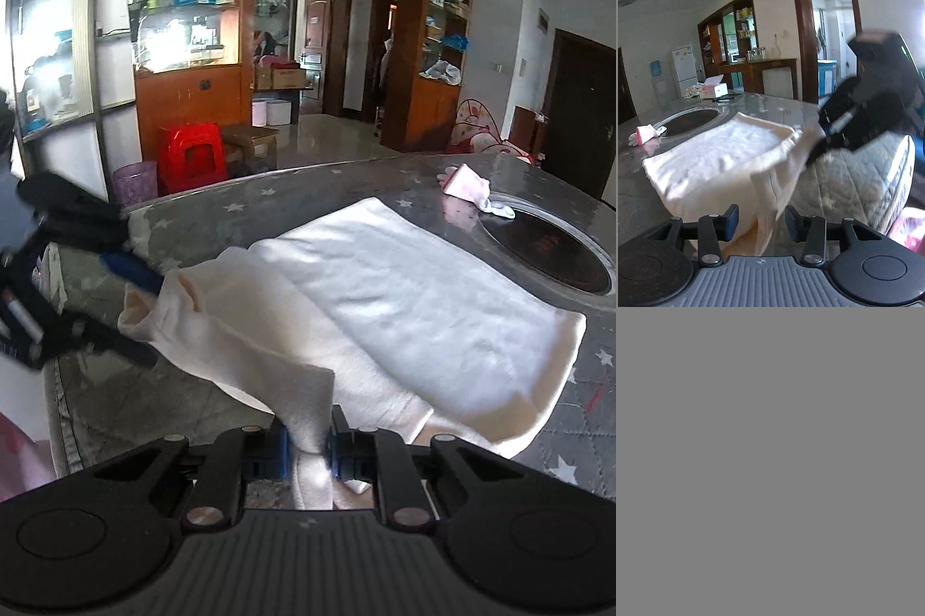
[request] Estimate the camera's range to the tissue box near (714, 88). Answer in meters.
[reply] 0.739 m
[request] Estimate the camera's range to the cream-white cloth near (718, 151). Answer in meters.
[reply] 0.324 m
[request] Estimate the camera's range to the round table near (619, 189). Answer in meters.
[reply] 0.254 m
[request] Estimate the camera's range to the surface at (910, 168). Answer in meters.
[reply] 0.258 m
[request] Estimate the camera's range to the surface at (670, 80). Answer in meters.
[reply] 3.532 m
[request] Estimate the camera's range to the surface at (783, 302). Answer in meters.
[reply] 0.037 m
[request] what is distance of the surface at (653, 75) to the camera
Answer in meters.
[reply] 3.211 m
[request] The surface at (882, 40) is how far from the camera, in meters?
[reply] 0.136 m
